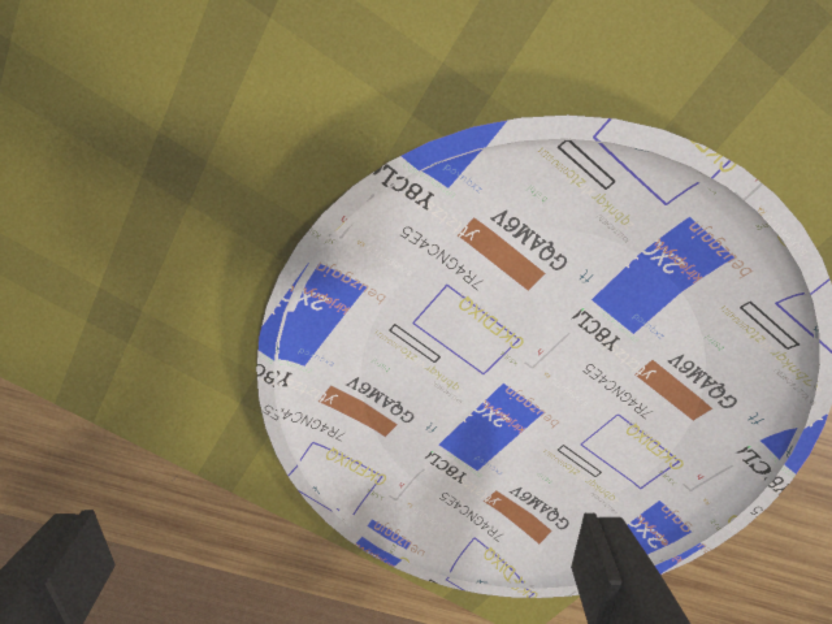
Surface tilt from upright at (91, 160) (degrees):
90 deg
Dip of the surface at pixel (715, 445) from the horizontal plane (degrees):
16 deg
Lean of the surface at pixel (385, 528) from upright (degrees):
61 deg
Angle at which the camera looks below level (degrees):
64 deg
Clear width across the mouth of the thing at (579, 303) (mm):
152 mm
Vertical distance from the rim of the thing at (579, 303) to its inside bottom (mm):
11 mm
